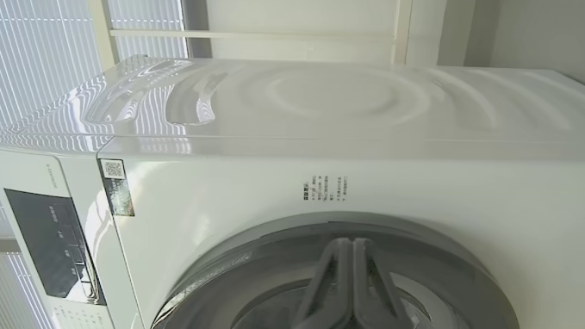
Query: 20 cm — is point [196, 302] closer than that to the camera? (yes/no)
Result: no
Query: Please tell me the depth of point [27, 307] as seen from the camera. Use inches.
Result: Somewhere near 68.7 in.
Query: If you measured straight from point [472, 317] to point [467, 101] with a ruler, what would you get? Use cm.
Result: Just about 29.8 cm.
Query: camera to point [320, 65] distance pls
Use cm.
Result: The camera is 73.4 cm from point [320, 65].
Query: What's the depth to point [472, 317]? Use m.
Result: Approximately 0.453 m.
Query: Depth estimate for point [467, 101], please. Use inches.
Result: Somewhere near 22.8 in.
